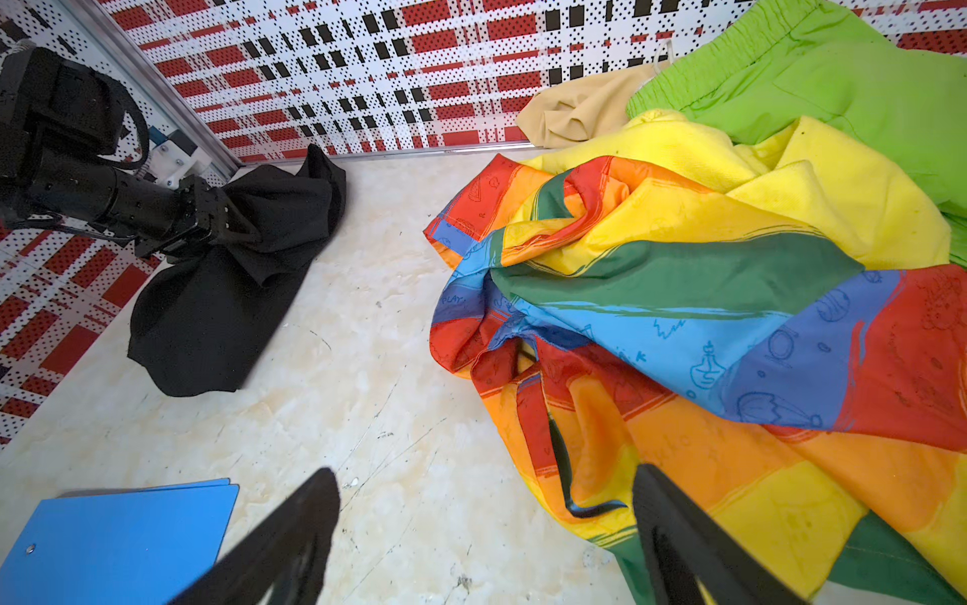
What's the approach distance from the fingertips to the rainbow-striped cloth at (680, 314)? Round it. 0.09 m.
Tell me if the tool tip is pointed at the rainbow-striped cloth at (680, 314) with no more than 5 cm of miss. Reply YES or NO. NO.
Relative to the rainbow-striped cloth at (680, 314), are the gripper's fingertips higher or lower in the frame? Lower.
